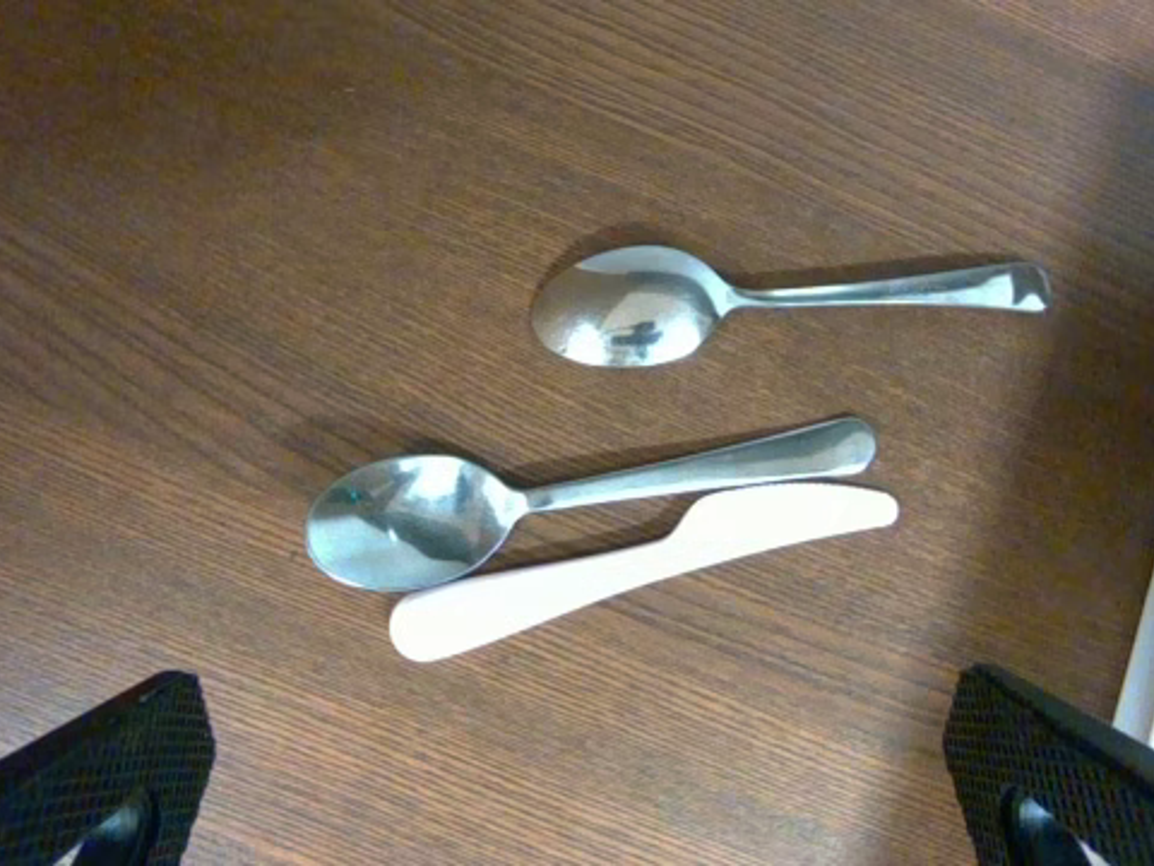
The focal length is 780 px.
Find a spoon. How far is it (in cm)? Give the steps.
Location: (638, 301)
Edge pixels: (531, 315), (1041, 269)
Size in pixels = √((1041 - 531)² + (315 - 269)²) = 512 px
Actual size ≈ 19.1 cm
Depth = focal length · actual size / size in pixels = 780 · 19.1 / 512 = 29.1 cm
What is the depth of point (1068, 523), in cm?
28.0
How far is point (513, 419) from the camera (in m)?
0.267
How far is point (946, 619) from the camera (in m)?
0.271
